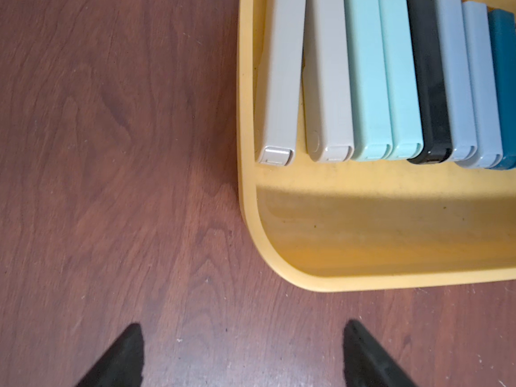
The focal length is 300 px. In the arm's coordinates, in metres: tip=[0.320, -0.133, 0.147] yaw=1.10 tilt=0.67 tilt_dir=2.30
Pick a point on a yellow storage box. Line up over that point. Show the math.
Yellow storage box: at (427, 277)
Going straight down, the gripper lands at: (200, 256)
Gap right in the image ≈ 0.134 m
Gap up in the image ≈ -0.008 m
Image right, in the arm's axes = (cos(yaw), sin(yaw)) = (cos(1.10), sin(1.10)) = (0.454, 0.891)
Image up, in the arm's axes = (-sin(yaw), cos(yaw)) = (-0.891, 0.454)
Move = gap right × image right + gap up × image up = 0.134 × (0.454, 0.891) + (-0.008) × (-0.891, 0.454) = (0.068, 0.116) m
New position = tip + move = (0.320, -0.133) + (0.068, 0.116) = (0.388, -0.017) m
Length of the move = √(0.068² + 0.116²) = 0.134 m
Already lined up (within 0.02 m)? 0.134 ≥ 0.02, so no
